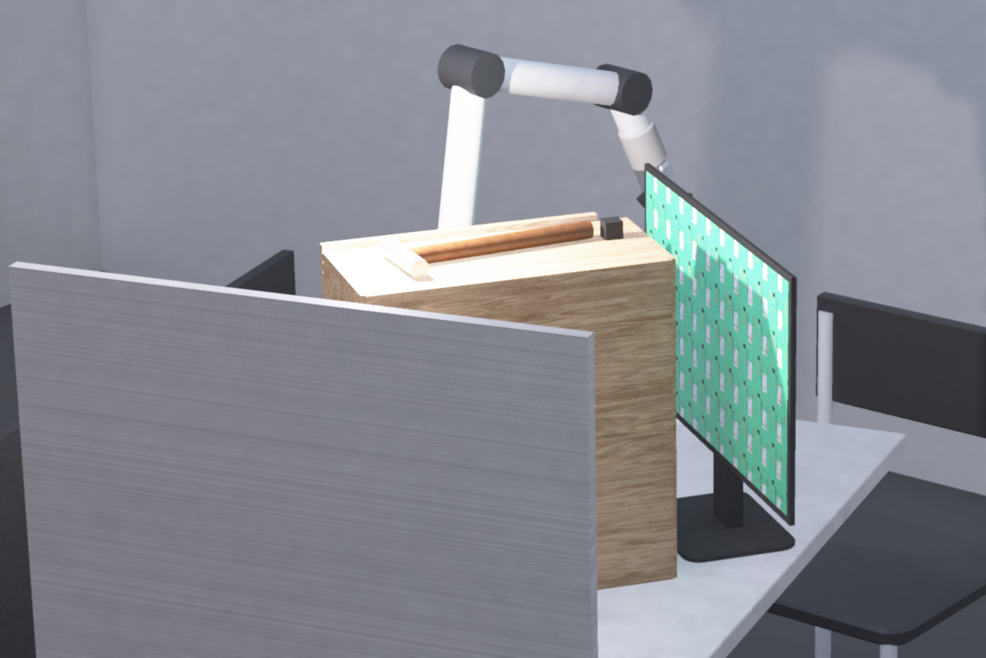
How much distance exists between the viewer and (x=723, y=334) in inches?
188.14

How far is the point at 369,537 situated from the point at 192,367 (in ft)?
0.979

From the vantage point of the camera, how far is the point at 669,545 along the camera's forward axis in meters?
4.732

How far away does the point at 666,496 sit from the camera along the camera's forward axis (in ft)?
15.443

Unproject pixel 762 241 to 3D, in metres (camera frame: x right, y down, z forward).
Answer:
(0.593, -0.192, 7.523)

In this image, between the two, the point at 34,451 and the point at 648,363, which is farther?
the point at 648,363

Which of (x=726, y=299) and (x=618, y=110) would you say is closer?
(x=726, y=299)

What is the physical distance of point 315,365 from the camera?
4098 mm

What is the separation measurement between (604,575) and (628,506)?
0.342ft

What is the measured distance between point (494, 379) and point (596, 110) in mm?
3766

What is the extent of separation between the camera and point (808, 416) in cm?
757.4

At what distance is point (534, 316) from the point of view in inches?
179.64

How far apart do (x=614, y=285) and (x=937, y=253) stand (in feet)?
9.077

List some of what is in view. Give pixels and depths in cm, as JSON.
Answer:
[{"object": "monitor", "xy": [730, 375], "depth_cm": 477.1}, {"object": "hammer", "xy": [480, 246], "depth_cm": 461.6}]

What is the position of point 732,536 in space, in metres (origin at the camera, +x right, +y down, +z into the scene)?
(0.340, 0.295, 4.864)

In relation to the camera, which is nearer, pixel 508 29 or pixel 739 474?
pixel 739 474

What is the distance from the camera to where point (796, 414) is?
759.3cm

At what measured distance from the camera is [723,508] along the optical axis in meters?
4.894
